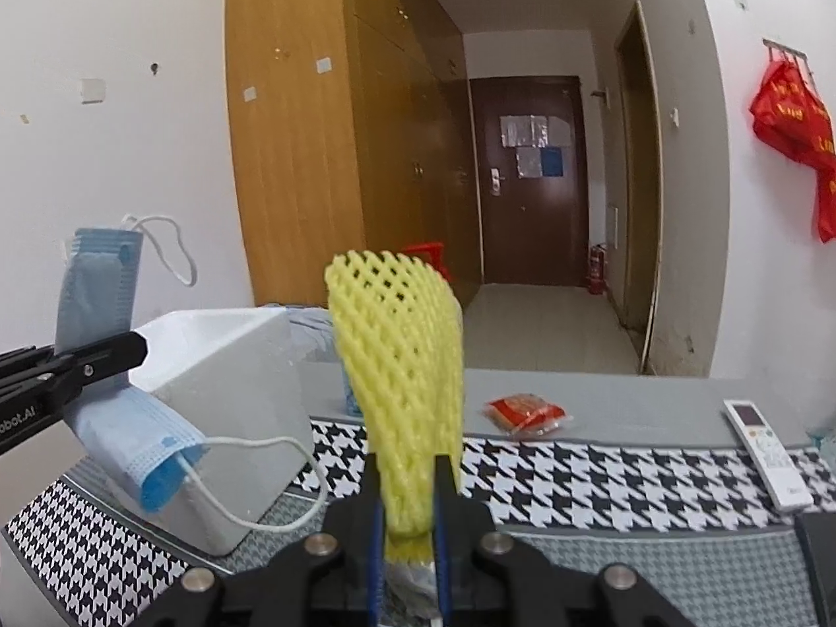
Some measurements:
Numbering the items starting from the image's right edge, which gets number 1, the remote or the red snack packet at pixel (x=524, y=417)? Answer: the remote
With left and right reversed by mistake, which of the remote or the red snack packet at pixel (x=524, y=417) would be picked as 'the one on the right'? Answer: the red snack packet
